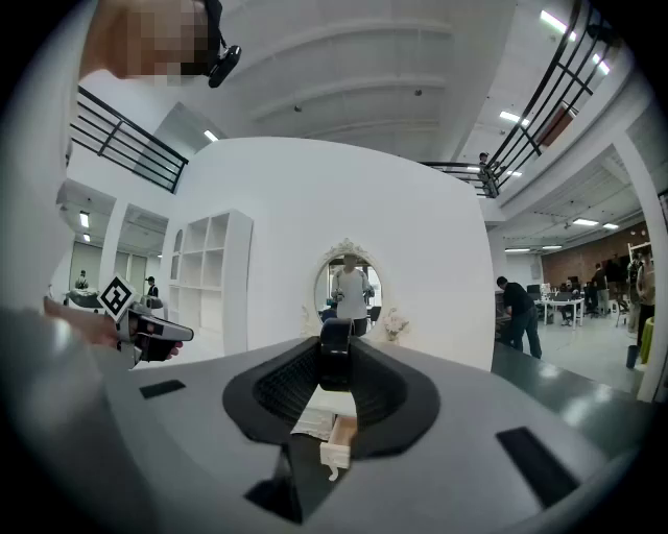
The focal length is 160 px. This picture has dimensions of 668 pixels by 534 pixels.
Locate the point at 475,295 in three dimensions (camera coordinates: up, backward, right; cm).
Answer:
(-20.1, -81.0, 90.3)

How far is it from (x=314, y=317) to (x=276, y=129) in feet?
13.642

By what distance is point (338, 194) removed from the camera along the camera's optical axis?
1124 mm

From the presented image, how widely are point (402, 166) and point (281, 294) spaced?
135.5cm

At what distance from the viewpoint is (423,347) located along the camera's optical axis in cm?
82.1

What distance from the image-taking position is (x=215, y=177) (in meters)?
1.598

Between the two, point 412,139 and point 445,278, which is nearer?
point 445,278

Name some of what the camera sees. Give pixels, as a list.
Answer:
- makeup [335, 355]

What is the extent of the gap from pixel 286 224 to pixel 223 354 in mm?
1084

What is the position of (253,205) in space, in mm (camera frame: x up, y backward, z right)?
(547, -1327, -764)

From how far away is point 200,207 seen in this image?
1549 millimetres

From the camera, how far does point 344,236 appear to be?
1047 millimetres

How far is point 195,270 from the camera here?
3.953 ft

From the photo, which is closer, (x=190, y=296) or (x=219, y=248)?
(x=219, y=248)

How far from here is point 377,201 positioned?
1048 millimetres

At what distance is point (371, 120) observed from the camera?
113.86 inches

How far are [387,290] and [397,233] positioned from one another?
0.377 m

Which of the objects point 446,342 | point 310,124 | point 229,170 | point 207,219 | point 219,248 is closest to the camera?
point 446,342
